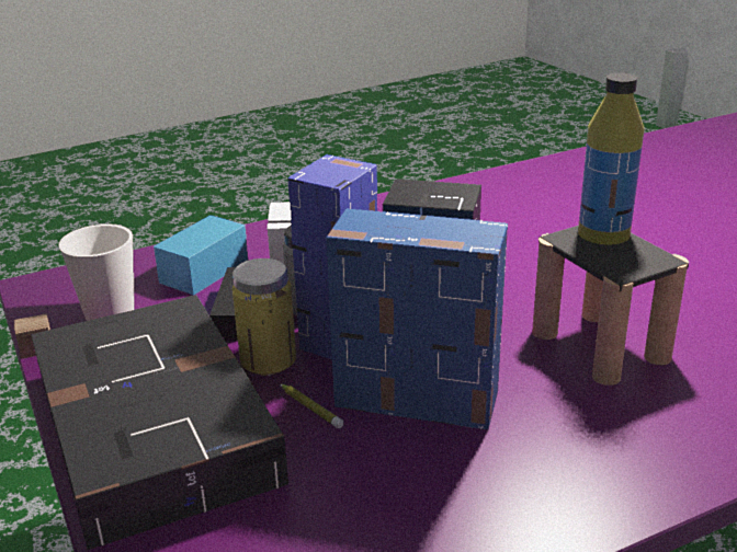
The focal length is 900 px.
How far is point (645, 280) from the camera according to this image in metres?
0.906

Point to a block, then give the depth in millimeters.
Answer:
[201, 254], 1126 millimeters

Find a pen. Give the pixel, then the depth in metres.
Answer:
(313, 406), 0.914 metres

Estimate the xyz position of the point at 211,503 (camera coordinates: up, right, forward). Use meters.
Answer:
(-0.201, -0.139, 0.794)

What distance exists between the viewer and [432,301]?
0.835 m

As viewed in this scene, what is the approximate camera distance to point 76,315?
3.597 ft

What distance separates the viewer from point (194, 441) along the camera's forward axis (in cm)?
79.2

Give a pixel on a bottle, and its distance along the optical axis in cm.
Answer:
[612, 164], 92.5 cm

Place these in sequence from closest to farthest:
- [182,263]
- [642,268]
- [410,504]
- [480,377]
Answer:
[410,504]
[480,377]
[642,268]
[182,263]

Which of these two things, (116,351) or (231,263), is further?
(231,263)

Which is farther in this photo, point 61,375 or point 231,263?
point 231,263

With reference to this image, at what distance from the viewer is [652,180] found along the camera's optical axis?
1.420m

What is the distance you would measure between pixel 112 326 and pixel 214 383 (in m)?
0.166

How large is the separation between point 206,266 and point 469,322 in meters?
0.432

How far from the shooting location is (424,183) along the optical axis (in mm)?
959

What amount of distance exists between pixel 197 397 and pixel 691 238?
738 millimetres

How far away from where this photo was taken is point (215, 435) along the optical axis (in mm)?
799

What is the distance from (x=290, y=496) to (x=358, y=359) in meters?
0.152

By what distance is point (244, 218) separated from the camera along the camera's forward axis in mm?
2950

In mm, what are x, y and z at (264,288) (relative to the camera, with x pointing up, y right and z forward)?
(-13, -106, 923)
